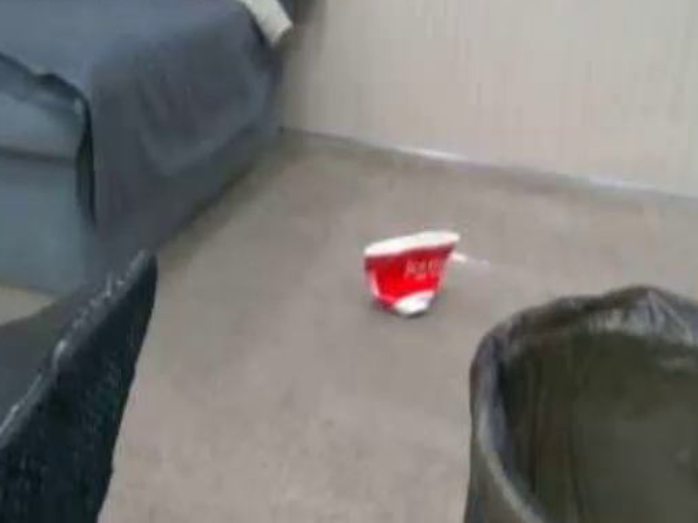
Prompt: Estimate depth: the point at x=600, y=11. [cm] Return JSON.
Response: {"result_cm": 140.1}

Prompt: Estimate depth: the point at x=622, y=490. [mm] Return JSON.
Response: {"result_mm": 506}

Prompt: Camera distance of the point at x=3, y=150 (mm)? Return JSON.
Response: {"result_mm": 914}

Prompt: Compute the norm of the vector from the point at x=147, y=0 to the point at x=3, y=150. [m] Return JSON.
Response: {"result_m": 0.337}

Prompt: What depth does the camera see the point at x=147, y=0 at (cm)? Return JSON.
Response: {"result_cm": 113.9}

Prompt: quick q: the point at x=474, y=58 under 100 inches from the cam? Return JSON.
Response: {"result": true}

